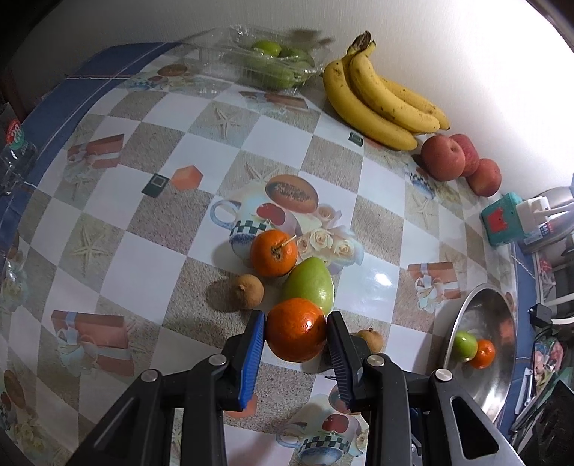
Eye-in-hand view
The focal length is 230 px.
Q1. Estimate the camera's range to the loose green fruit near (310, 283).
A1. Close to 16.2 cm.

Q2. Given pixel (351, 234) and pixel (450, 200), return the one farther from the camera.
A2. Pixel (450, 200) is the farther one.

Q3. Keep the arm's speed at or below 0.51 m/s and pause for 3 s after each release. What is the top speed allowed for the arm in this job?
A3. 0.51 m/s

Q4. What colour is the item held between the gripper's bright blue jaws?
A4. The jaws are black, not blue, and the item they hold is orange.

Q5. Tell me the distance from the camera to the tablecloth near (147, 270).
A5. That's 16.7 cm.

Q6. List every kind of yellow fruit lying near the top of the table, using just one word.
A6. Bananas

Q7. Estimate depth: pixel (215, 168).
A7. 21.7 cm from the camera.

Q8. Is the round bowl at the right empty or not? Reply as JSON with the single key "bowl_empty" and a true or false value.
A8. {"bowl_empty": false}

